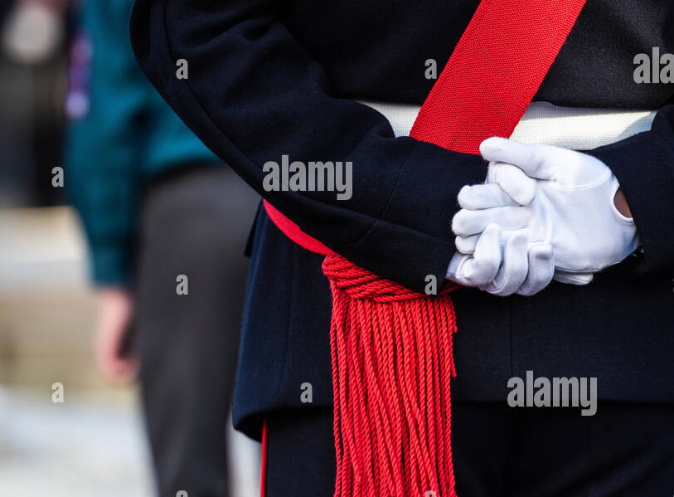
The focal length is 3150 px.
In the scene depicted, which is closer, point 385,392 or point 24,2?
point 385,392

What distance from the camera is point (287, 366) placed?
12.7ft

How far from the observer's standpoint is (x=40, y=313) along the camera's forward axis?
15.7m

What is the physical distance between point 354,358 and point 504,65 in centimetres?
39

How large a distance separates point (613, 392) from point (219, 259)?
319cm

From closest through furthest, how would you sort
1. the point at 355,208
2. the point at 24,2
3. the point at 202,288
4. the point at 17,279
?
1. the point at 355,208
2. the point at 202,288
3. the point at 17,279
4. the point at 24,2

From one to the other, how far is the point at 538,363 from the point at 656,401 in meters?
0.15

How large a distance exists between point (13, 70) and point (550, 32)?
16798 mm

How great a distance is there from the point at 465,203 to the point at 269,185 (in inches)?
11.3

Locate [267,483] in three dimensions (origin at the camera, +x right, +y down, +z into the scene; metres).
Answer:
(-0.09, 0.30, 3.98)

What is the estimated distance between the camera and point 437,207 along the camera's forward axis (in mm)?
3601

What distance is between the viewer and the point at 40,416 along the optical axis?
47.9ft

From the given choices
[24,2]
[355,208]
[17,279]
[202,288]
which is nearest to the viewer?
[355,208]

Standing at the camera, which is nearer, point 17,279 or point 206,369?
point 206,369

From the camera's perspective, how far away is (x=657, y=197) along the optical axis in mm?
3626

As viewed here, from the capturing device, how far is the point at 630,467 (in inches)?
148

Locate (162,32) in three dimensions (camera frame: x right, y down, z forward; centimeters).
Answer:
(-21, -26, 385)

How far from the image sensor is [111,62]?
714 centimetres

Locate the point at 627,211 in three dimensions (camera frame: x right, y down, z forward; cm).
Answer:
(34, -4, 367)

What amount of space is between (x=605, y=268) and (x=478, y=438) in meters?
0.26

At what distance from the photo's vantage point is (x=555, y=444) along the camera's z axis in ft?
12.4

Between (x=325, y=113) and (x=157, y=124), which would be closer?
(x=325, y=113)

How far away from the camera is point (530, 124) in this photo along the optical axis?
378cm
